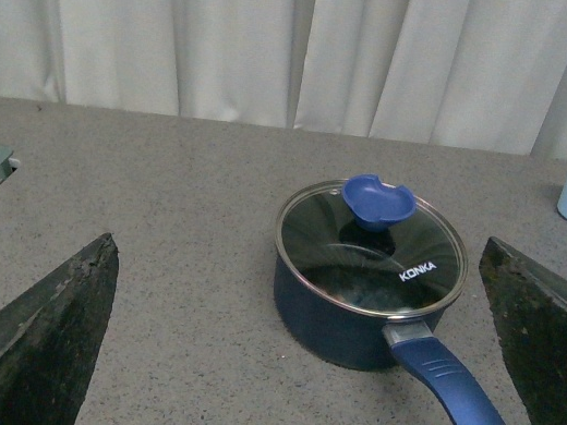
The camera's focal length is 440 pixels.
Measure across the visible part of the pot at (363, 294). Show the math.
Actual size ≈ 14.7 cm
Edges: (289, 329), (459, 292)
Apparent size = √((459 − 289)² + (329 − 292)²) = 174 px
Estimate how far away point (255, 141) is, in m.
0.688
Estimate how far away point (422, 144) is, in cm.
70.9
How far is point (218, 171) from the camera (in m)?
0.614
